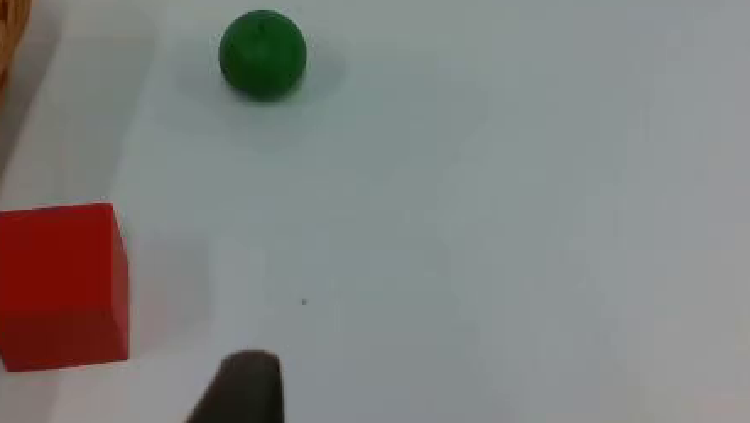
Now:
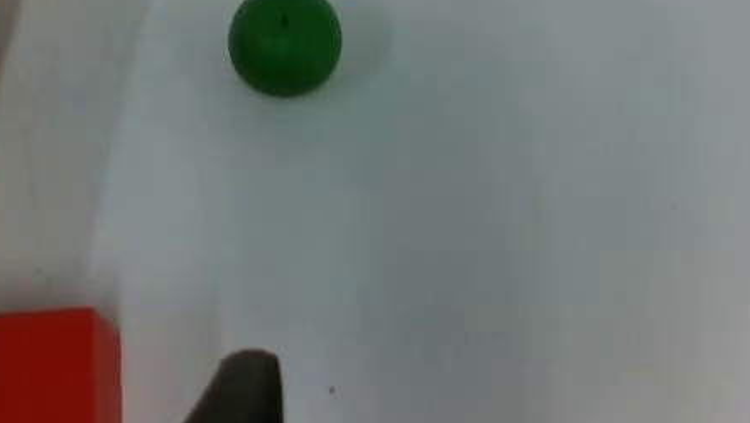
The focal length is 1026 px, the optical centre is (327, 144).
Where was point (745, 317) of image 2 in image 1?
[641, 241]
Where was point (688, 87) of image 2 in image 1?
[580, 90]
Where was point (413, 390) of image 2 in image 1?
[372, 299]
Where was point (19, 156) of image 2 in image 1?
[49, 147]
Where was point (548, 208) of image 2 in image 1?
[476, 172]
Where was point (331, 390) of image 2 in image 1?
[305, 301]
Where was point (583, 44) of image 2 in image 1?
[497, 65]
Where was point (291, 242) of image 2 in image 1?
[270, 200]
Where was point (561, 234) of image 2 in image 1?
[488, 189]
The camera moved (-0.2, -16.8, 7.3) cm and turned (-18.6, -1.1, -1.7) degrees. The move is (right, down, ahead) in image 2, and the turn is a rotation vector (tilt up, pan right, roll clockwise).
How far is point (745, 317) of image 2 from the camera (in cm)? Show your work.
In image 1: (641, 241)
Lens distortion: small
With the camera's turn undone = (641, 241) rotated by (18.6, 1.1, 1.7) degrees = (672, -87)
Shift in y = -87 - 317 = -404 px
Pixels from centre = -87 - 144 = -231 px
Depth = (focal length * move down - pixels from centre * move ahead) / shift = (1026 * (-16.8) - (-231) * 7.3) / (-404) = (-17236.8 - (-1686.3)) / (-404) = -15550.5 / (-404) = 38.5 cm
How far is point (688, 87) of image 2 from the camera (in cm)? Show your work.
In image 1: (580, 90)
Lens distortion: small
With the camera's turn undone = (580, 90) rotated by (18.6, 1.1, 1.7) degrees = (627, -255)
Shift in y = -255 - 87 = -342 px
Pixels from centre = -255 - 144 = -399 px
Depth = (focal length * move down - pixels from centre * move ahead) / shift = (1026 * (-16.8) - (-399) * 7.3) / (-342) = (-17236.8 - (-2912.7)) / (-342) = -14324.1 / (-342) = 41.9 cm
